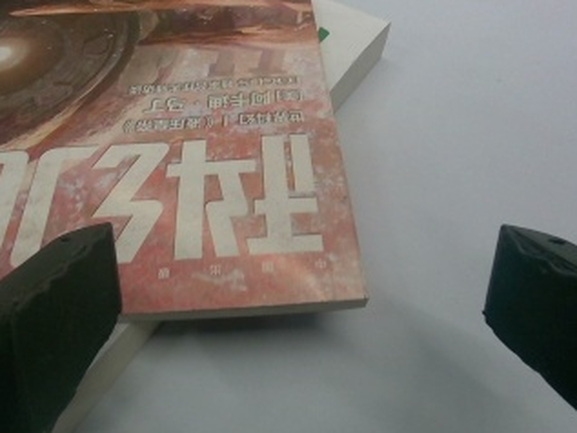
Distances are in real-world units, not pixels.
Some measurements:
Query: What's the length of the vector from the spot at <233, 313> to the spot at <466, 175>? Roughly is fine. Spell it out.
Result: four inches
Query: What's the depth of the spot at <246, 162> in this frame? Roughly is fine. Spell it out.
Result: five inches
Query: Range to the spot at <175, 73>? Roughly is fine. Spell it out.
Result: five inches
